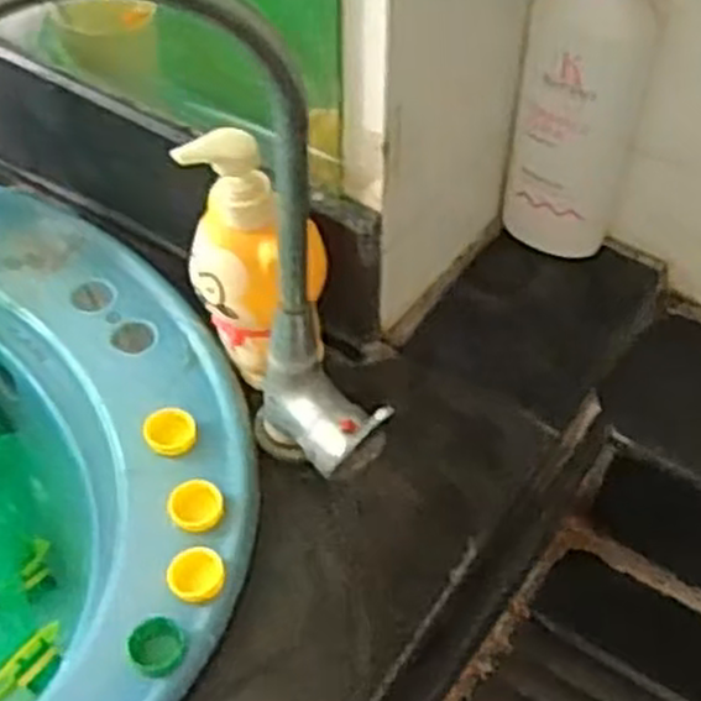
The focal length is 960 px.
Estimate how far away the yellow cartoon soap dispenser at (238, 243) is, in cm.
57.4
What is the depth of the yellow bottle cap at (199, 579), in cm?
54.7
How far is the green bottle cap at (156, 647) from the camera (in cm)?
52.3
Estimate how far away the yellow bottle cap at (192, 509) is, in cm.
57.8
